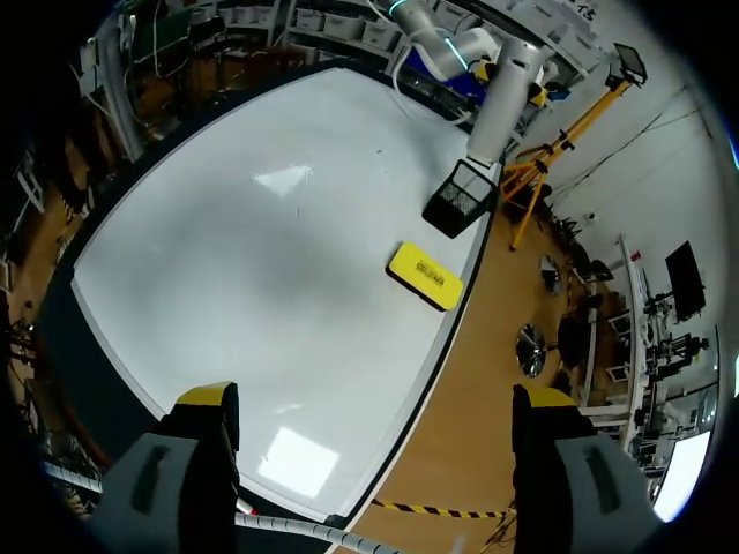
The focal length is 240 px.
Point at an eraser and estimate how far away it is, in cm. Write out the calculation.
Position in the image: (426, 276)
Edge pixels: (394, 254), (459, 300)
Apparent span = √((459 − 394)² + (300 − 254)²) = 80 px
True span ≈ 11.3 cm
Depth = focal length × true span ÷ apparent span = 240 × 11.3 ÷ 80 = 33.9 cm
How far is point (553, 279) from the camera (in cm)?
171.5
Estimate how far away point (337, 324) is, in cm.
29.3
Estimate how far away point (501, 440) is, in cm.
111.7
